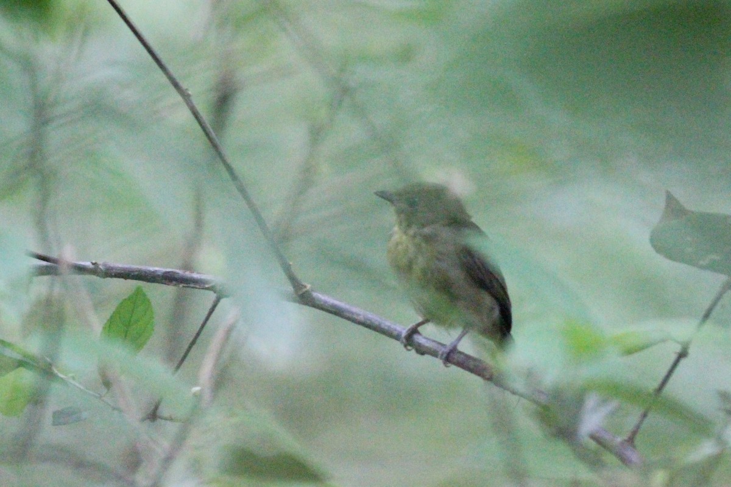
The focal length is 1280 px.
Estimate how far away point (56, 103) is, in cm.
49.6
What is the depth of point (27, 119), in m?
0.478
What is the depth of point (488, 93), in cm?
37.7
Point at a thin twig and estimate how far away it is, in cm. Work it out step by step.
Position in the image: (368, 322)
Edge pixels: (35, 266), (636, 450)
Span in pixels = sqrt((636 - 35)^2 + (450 - 266)^2) = 629 px
Physical span: about 31.4 cm
Depth = focal length * physical span / span in pixels = 1280 * 31.4 / 629 = 63.9 cm
